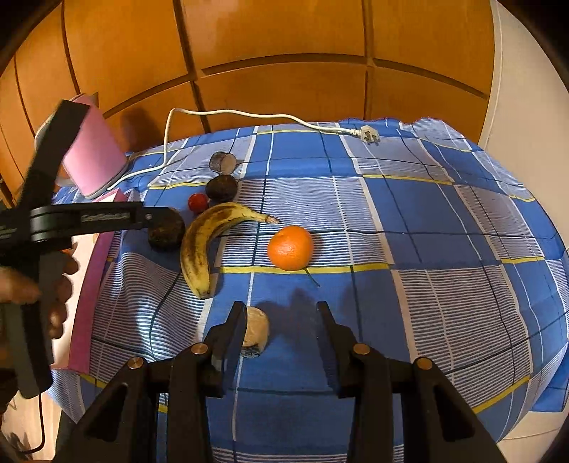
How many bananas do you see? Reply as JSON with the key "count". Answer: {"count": 1}
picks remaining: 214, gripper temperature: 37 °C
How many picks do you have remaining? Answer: 214 picks
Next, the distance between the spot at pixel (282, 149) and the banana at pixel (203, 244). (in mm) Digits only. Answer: 236
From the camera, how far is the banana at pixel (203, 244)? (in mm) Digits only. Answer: 207
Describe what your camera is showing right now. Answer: Black gripper fingers are over a table with a blue striped and checked cloth, on which lie a banana, a round orange fruit, some dark round items and a white cable, with orange-brown panels behind.
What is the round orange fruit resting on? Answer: The blue patterned cloth
